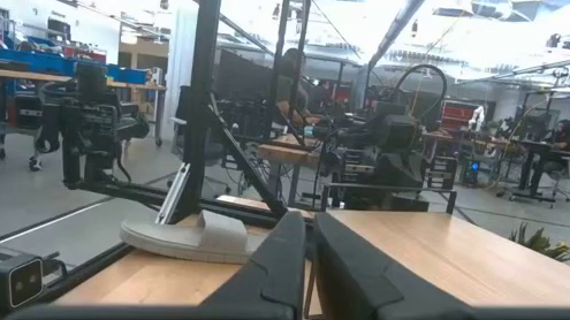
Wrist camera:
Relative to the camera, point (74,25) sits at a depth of 4454mm.
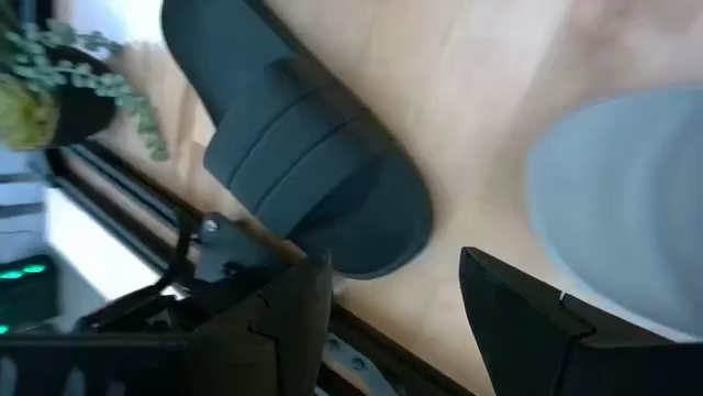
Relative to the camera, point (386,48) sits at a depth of 209mm.
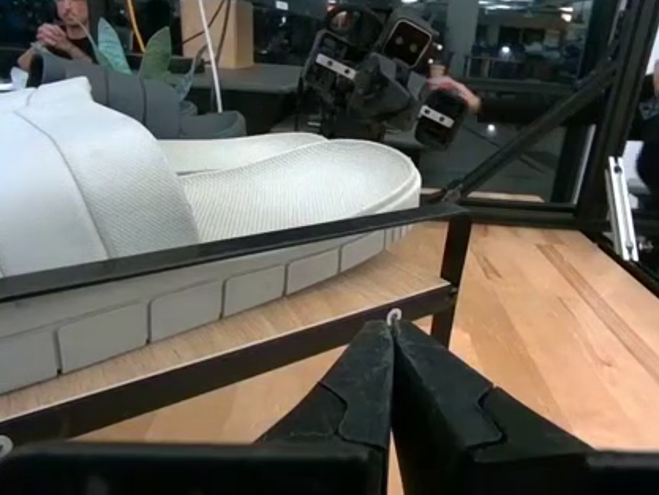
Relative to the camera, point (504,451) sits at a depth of 55mm.
